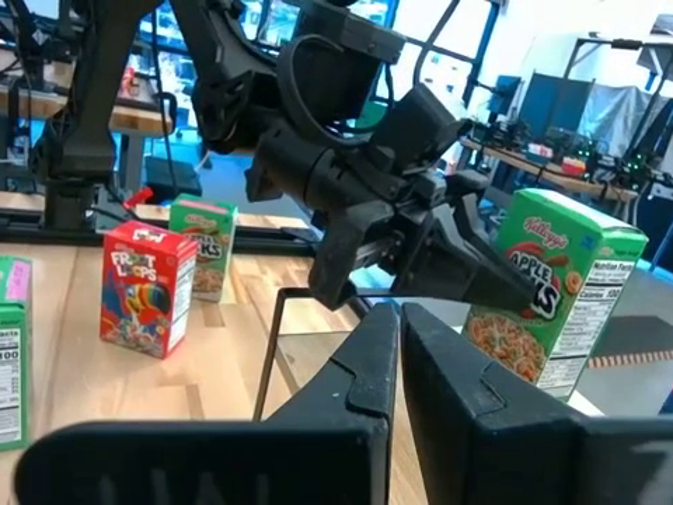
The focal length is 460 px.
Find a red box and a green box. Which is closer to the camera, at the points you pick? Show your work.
Red box: at (149, 253), depth: about 42.2 cm
Green box: at (576, 250), depth: about 25.9 cm
Compare the depths: 25.9 < 42.2
Closer: green box
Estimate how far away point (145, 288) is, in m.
0.436
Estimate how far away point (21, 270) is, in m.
0.327
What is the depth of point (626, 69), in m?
3.889
